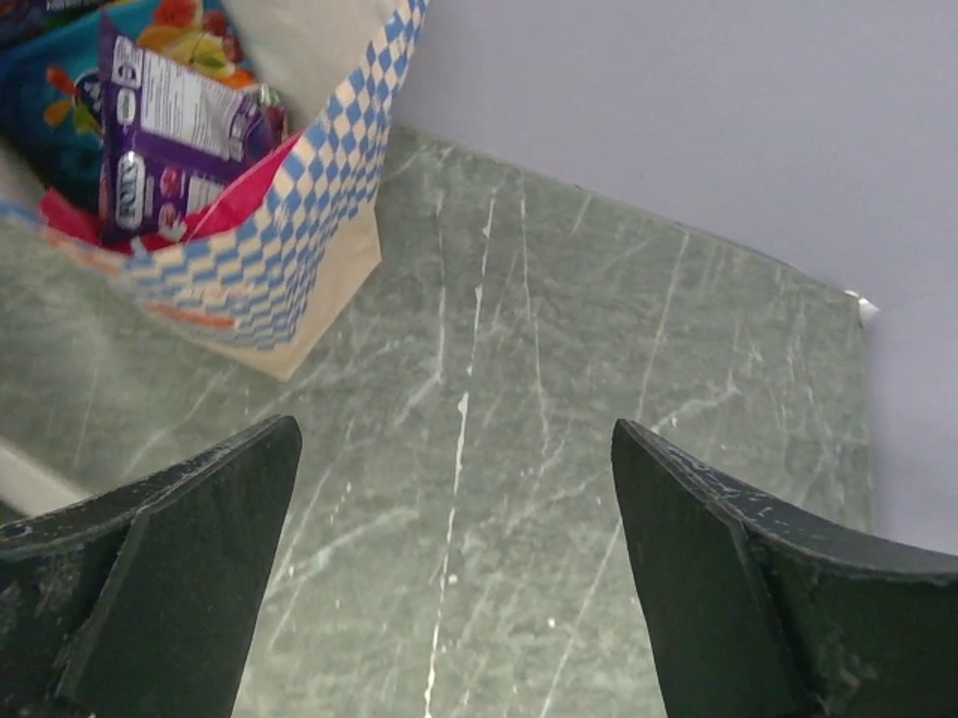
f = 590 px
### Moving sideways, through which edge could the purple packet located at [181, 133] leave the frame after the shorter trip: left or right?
left

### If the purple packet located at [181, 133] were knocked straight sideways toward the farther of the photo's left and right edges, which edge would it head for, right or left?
right

